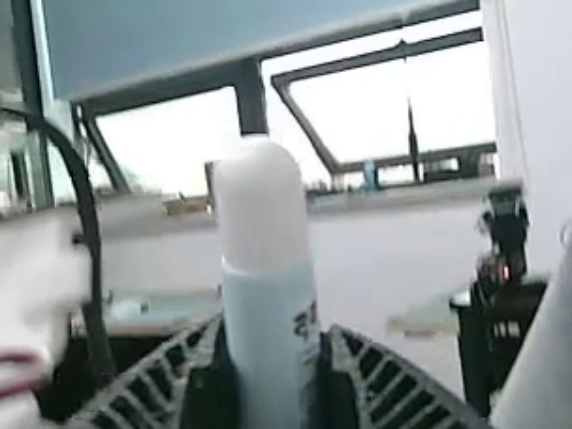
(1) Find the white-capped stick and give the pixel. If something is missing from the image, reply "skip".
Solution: x=262, y=320
